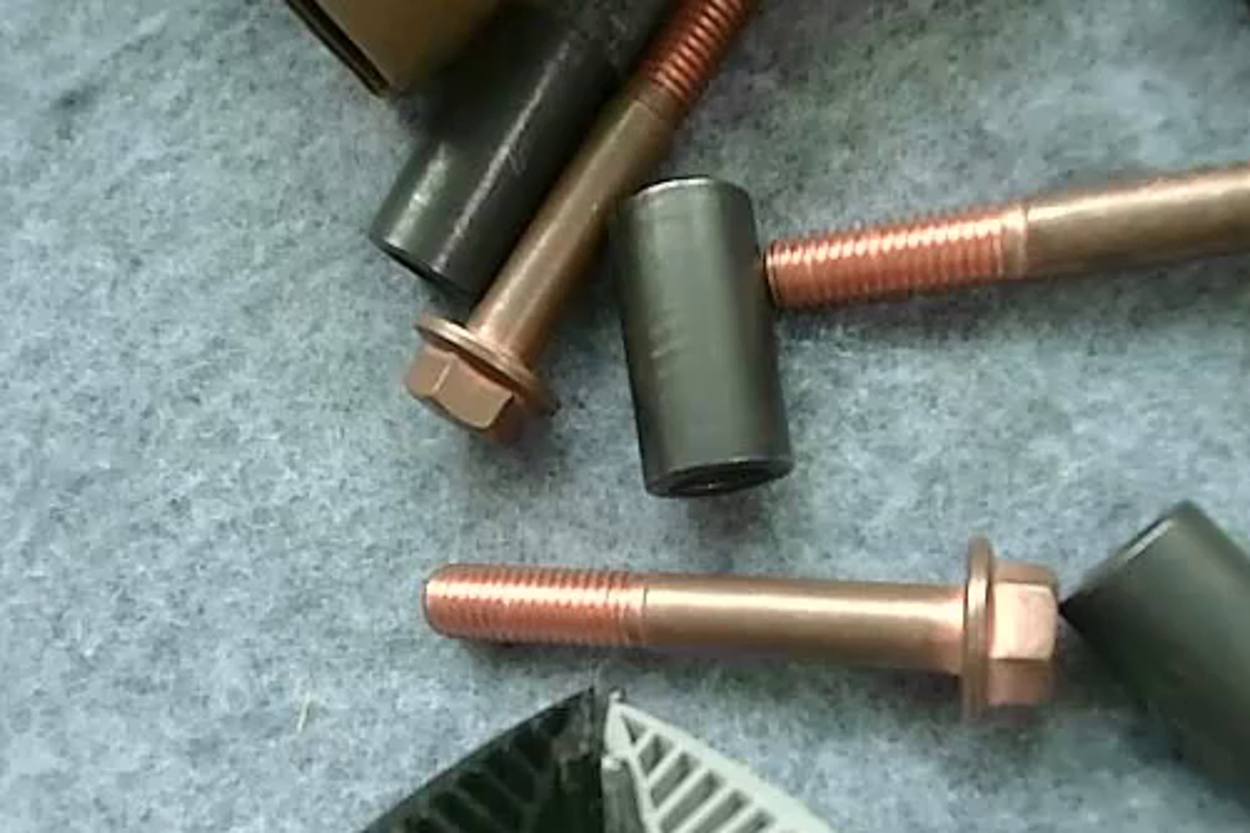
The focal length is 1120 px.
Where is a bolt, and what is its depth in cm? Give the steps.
Pixel: (729, 614)
Edge pixels: (537, 566), (1057, 634)
Apparent size = √((1057 − 537)² + (634 − 566)²) = 524 px
Physical size ≈ 6.2 cm
Distance from the camera = focal length × physical size ÷ apparent size = 1120 × 6.2 ÷ 524 = 13.3 cm
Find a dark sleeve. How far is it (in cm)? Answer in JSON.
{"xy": [704, 335], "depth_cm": 13.0}
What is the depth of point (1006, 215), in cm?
12.8
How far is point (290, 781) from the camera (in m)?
0.153
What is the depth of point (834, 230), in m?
0.143
